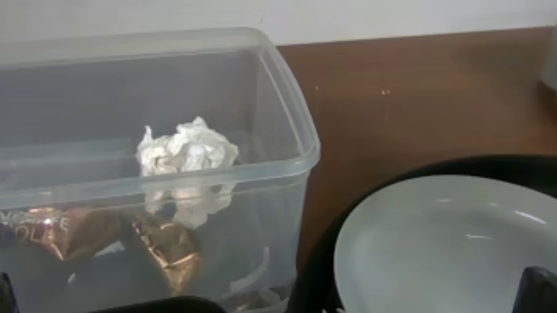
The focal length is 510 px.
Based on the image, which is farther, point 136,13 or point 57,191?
point 136,13

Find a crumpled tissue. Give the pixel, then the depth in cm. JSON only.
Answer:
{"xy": [188, 150], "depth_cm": 36.8}

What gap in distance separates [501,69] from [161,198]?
48.5 cm

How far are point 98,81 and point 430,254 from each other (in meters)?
0.269

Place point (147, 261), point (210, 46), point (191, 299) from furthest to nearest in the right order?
point (210, 46), point (147, 261), point (191, 299)

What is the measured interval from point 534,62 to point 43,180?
54.8cm

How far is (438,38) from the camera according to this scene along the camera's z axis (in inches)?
26.08

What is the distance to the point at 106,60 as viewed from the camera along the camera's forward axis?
37.5 cm

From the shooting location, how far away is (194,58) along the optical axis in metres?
0.384

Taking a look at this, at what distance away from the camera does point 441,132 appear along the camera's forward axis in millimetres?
472

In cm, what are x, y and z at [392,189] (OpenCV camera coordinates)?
(7.9, 2.2, 36.0)

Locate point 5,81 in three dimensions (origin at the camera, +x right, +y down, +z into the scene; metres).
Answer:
(-0.202, -0.056, 0.370)

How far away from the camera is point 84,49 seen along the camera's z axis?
1.222ft

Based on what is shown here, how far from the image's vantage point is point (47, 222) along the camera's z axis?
0.233 meters

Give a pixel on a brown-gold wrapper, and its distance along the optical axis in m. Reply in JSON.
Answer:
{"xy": [81, 235], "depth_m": 0.248}

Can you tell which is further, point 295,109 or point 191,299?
point 295,109

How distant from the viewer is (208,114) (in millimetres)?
415

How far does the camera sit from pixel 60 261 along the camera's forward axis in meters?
0.260

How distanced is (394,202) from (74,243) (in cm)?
20.9
